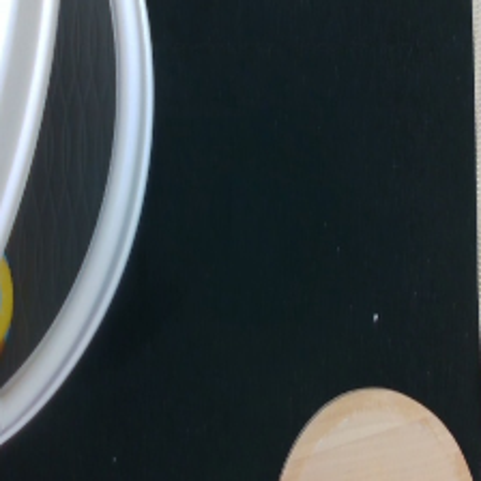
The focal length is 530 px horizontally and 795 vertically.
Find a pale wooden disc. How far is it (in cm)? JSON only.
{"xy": [376, 441], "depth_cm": 32.2}
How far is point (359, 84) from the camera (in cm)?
33.3
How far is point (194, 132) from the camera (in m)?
0.33
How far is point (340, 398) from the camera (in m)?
0.32
